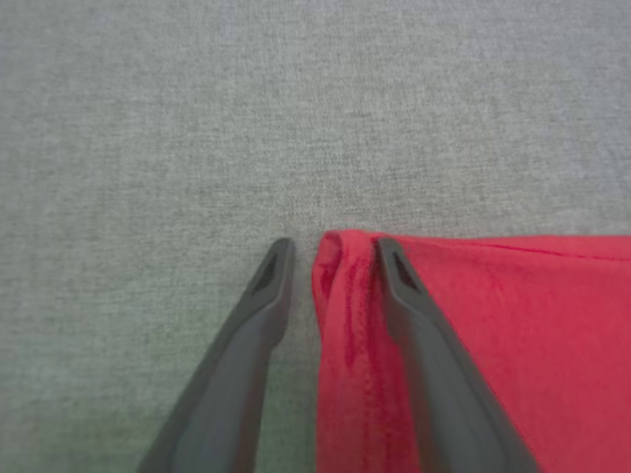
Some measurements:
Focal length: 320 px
Along the viewing direction, how far away is the point at x=131, y=250? Use cm. Number only. 9.9
Along the viewing direction, how far away is the red garment at x=346, y=315? Use cm. Number only. 9.3
Along the viewing direction, how far away is the point at x=251, y=236? Use cm. Number only. 9.8
Along the viewing direction, how far away is the point at x=610, y=347? Use cm. Number only. 8.9
Along the viewing direction, how far away is the point at x=436, y=265? Use cm. Number only. 9.7
